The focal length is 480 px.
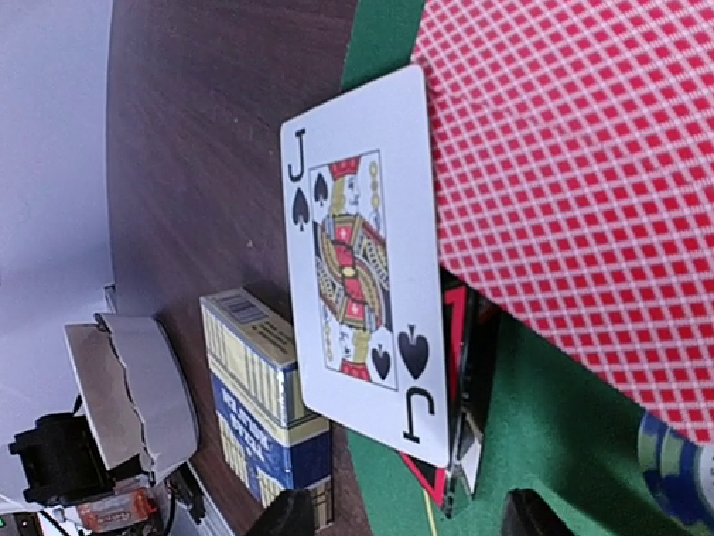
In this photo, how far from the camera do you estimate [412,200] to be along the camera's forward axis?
0.323ft

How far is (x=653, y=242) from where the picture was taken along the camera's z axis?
0.061 metres

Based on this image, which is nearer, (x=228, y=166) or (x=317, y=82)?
(x=317, y=82)

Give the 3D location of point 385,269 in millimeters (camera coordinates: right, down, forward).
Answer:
(6, 0, 108)

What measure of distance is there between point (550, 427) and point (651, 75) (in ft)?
0.235

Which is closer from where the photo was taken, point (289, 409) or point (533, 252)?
point (533, 252)

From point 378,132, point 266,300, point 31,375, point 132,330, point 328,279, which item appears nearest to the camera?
point 378,132

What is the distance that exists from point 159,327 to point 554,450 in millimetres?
312

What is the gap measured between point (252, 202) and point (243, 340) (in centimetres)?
5.3

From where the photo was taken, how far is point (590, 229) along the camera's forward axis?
6.9 centimetres

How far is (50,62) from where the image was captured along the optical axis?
386 mm

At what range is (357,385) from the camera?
12.3 centimetres

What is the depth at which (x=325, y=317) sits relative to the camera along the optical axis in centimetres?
13.1

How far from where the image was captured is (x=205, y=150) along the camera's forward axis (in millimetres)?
212

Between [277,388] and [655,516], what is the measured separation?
0.115 m

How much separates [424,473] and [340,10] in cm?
12.6

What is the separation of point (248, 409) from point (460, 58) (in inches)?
5.76

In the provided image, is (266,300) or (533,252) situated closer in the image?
(533,252)

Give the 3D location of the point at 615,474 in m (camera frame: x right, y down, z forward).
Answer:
(0.051, 0.042, 0.081)

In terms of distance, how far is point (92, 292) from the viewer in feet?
1.840

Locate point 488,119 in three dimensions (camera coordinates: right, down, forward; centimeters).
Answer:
(2.4, -2.8, 8.4)

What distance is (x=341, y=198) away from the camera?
0.388 ft

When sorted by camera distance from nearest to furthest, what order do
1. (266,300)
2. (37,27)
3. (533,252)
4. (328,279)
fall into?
(533,252) → (328,279) → (266,300) → (37,27)
